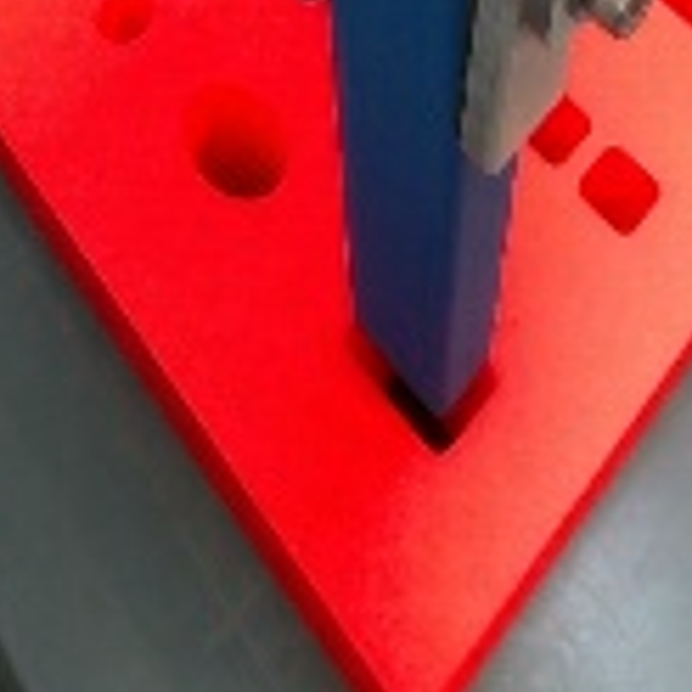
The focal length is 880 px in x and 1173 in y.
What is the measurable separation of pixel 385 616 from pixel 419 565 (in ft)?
0.039

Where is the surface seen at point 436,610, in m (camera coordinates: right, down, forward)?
(0.021, 0.045, 0.208)

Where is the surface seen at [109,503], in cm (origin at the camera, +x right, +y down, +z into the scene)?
(-7.1, 3.5, 27.0)

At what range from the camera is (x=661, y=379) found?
227 mm

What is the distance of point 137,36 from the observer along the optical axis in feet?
0.940

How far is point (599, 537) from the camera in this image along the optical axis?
0.865ft

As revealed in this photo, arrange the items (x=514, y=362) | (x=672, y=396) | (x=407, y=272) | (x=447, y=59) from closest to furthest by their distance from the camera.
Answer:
(x=447, y=59), (x=407, y=272), (x=514, y=362), (x=672, y=396)

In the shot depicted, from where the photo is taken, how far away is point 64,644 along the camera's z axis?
10.13 inches

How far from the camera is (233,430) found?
224 millimetres

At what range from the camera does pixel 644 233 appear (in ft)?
0.791

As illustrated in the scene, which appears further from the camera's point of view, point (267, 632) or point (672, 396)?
point (672, 396)

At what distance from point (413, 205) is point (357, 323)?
0.069 meters

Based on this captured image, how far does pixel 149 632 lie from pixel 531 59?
0.181 meters

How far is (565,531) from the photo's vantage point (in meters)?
0.235

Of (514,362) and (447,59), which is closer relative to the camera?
(447,59)

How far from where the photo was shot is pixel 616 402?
0.224 metres

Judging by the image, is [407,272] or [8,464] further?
[8,464]

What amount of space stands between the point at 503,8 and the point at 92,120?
0.571ft

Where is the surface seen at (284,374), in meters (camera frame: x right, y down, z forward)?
(-0.016, 0.005, 0.229)

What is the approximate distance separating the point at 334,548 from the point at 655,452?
11.4cm

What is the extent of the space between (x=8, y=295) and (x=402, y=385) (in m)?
0.134

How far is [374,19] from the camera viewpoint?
0.141 m

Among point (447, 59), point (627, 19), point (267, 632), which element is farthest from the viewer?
point (267, 632)
